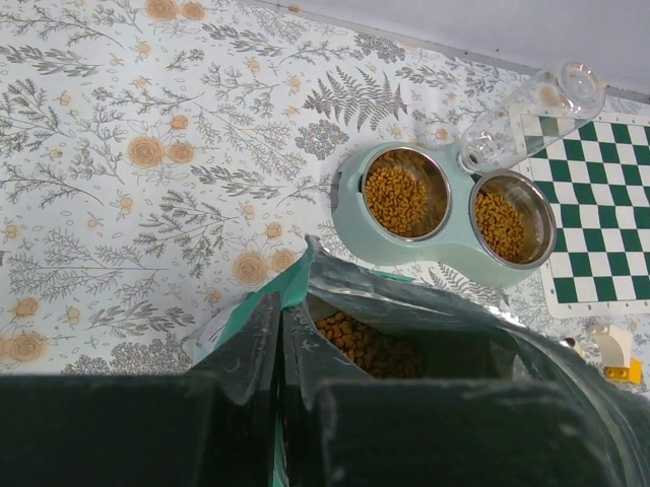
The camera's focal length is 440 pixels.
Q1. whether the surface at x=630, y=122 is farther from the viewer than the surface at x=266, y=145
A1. Yes

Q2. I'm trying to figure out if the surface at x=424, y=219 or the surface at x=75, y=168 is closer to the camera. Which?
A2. surface at x=75, y=168

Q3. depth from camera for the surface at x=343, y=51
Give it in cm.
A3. 62

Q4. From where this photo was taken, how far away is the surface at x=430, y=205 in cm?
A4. 57

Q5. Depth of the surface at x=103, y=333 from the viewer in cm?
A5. 43

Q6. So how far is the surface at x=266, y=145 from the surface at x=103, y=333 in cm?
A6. 29

